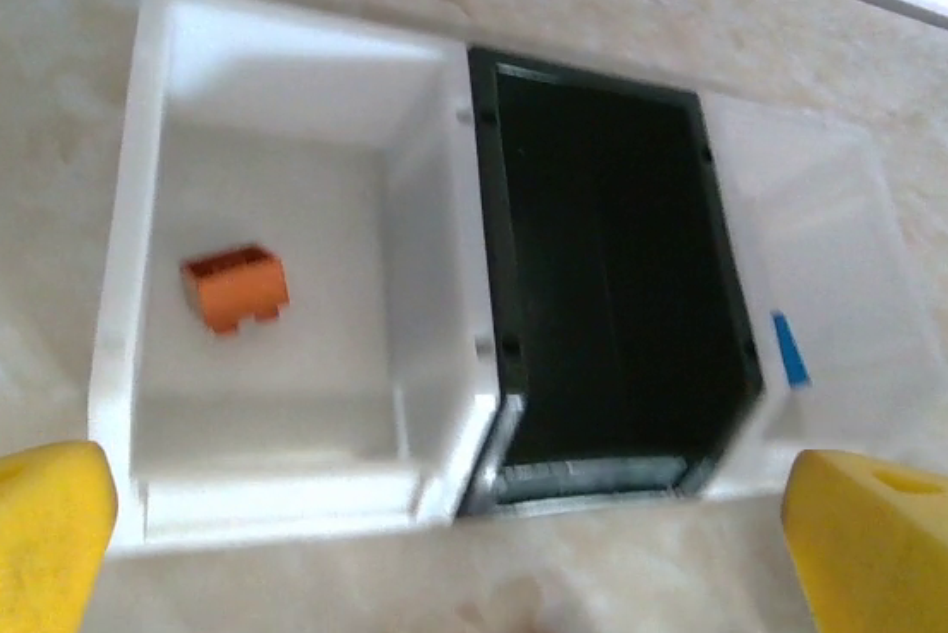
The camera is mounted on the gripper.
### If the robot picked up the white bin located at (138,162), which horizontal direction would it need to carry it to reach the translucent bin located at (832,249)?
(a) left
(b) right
b

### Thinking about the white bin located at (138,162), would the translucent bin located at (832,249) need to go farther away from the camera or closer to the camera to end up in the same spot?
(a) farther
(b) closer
b

